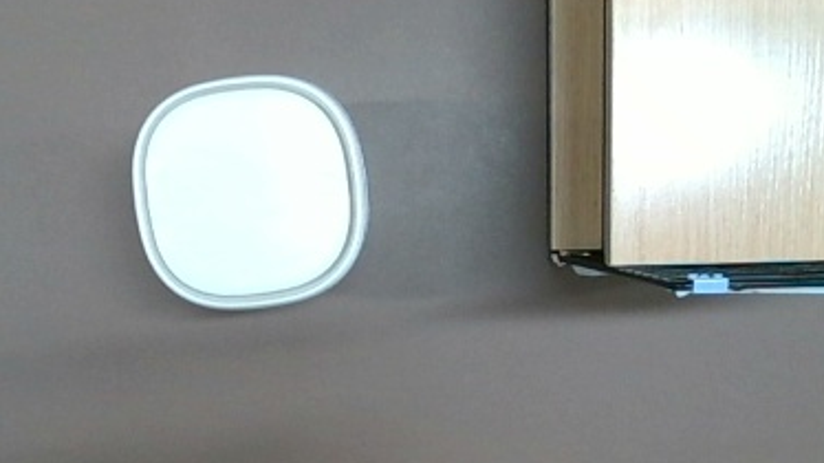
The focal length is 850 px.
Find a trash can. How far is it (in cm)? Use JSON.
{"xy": [252, 195], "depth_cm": 48.3}
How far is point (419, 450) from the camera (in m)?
0.640
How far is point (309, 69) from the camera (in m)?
0.608
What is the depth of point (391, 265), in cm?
62.4
